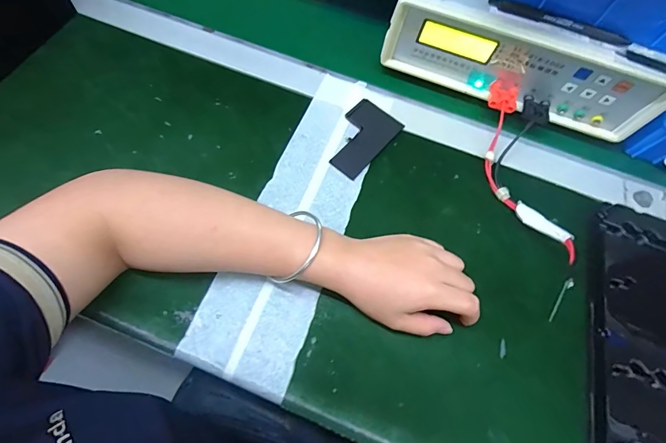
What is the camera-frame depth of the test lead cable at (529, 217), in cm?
38.9
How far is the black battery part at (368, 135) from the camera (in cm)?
41.2
